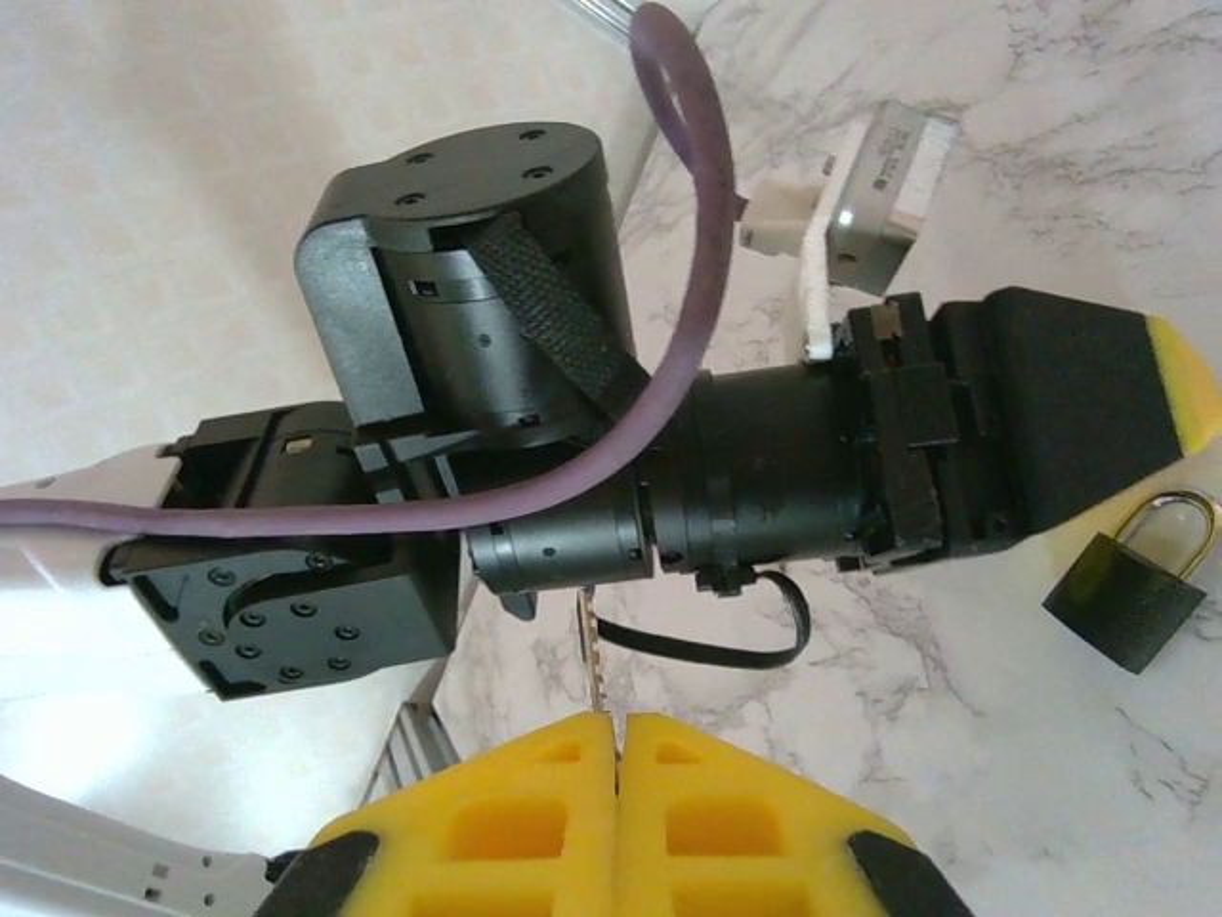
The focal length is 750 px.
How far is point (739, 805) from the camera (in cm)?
7.1
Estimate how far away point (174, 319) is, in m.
0.628
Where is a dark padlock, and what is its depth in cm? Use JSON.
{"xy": [1117, 600], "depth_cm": 20.6}
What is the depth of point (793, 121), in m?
0.493
